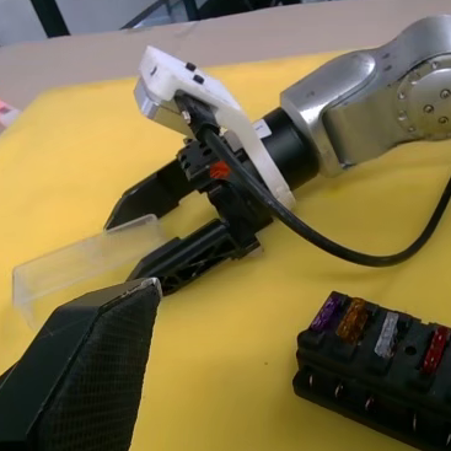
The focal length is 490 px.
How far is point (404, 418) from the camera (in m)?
0.19
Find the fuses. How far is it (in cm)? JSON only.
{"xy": [409, 337], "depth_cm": 19.7}
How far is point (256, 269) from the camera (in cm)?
28.1
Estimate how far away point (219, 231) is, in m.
0.26
